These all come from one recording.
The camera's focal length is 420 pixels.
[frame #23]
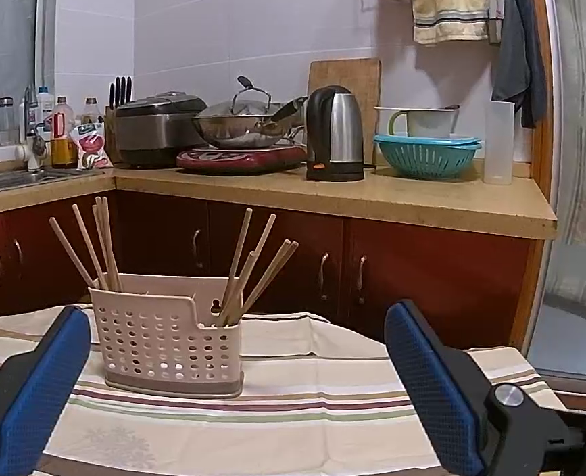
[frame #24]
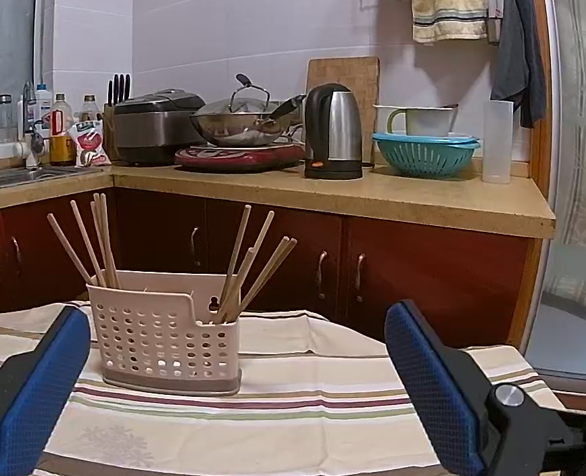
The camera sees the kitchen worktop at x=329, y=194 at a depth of 0.83 metres.
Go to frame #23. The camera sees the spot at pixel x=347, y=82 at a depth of 1.30 metres.
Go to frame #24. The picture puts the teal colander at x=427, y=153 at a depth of 0.99 metres.
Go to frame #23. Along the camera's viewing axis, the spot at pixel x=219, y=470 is 0.38 metres out.
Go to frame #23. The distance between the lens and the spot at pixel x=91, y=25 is 1.53 metres.
